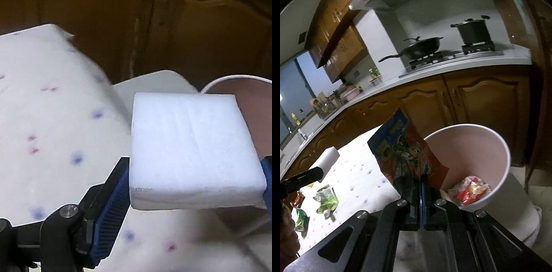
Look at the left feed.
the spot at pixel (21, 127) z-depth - 11.4 in.
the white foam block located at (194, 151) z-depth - 4.3 in.
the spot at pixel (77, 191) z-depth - 9.9 in.
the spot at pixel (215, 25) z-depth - 27.3 in.
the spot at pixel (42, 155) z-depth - 10.7 in.
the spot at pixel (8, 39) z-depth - 15.4 in.
